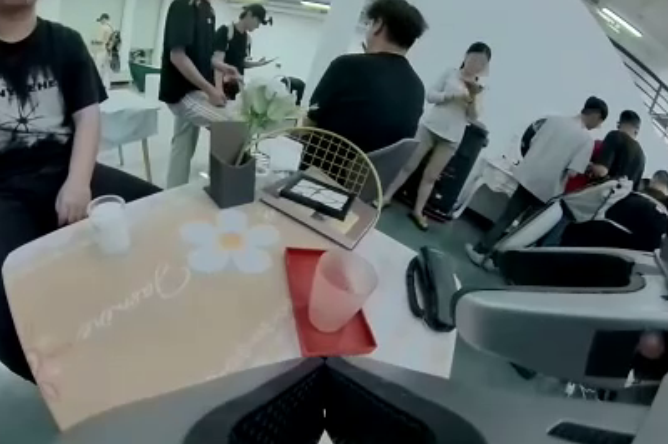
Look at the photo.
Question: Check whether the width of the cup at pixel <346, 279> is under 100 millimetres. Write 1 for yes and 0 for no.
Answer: 1

